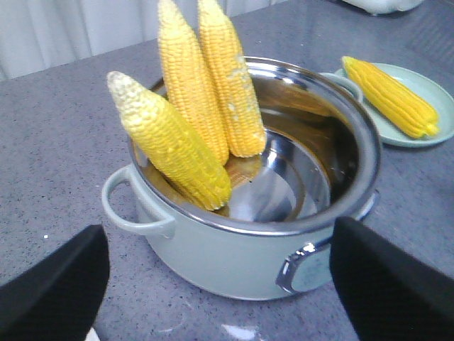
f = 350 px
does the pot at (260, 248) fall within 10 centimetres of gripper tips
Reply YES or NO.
NO.
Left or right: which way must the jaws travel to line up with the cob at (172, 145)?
Left.
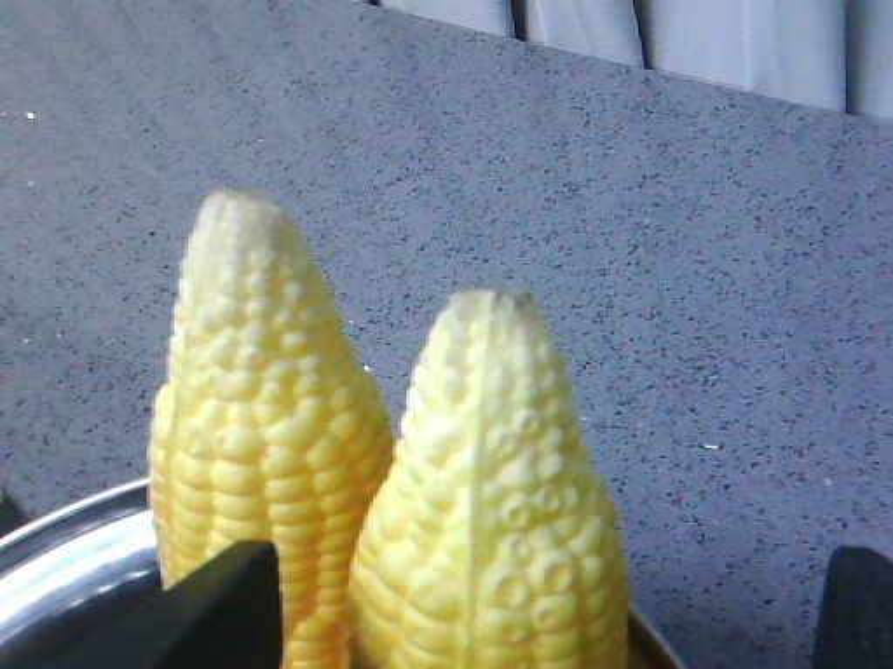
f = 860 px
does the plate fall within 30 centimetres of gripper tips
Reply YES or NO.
YES.
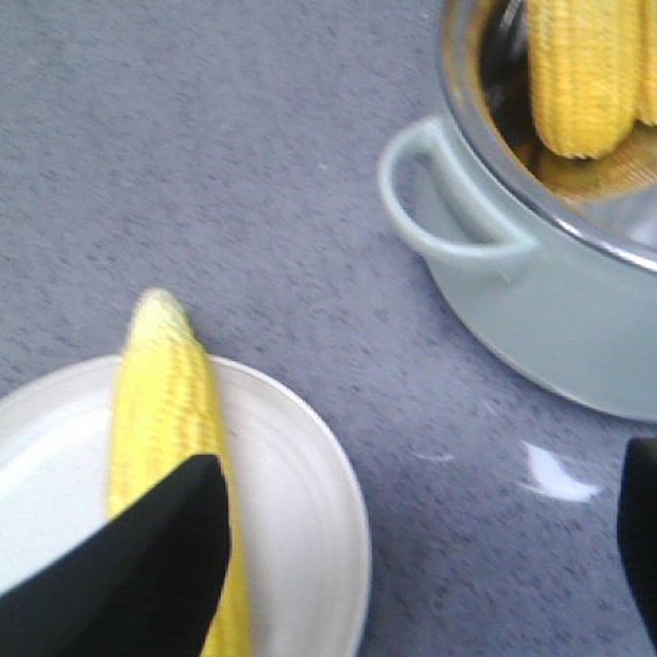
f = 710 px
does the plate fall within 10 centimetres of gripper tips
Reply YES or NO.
NO.
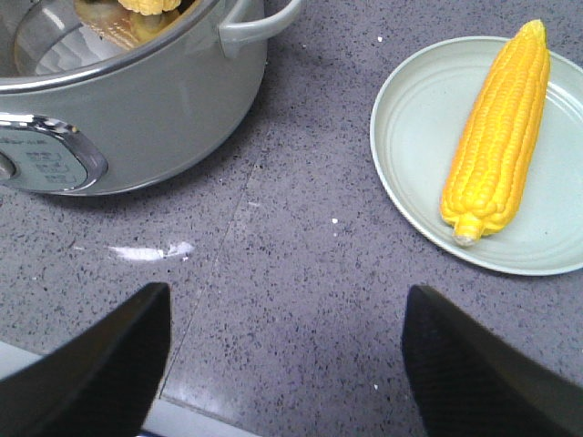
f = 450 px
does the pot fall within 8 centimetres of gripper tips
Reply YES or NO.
NO.
